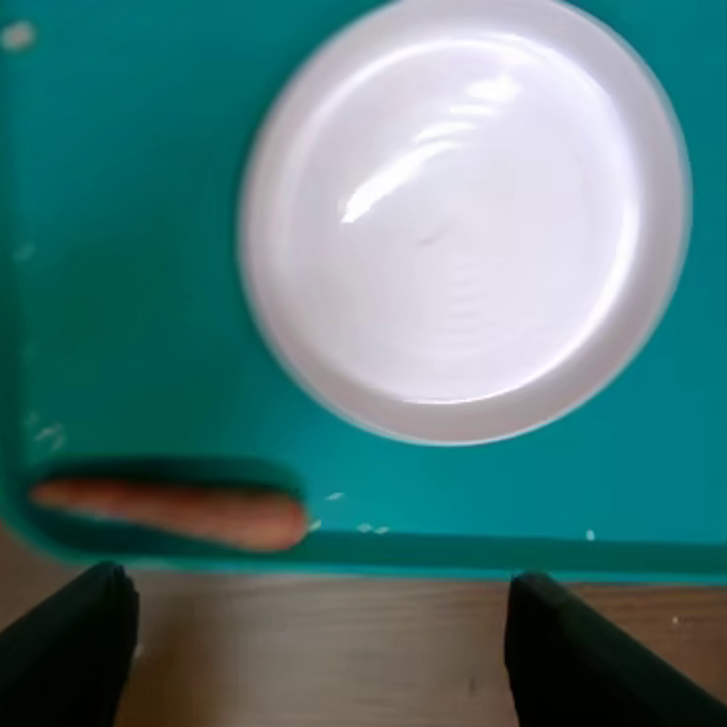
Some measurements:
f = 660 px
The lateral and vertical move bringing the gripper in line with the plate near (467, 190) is six centimetres to the right and one centimetre up.
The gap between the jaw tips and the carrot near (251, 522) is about twenty-one centimetres.
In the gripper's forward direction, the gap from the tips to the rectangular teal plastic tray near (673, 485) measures twenty centimetres.
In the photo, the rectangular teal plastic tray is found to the right of the gripper.
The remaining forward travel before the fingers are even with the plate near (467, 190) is twenty-two centimetres.
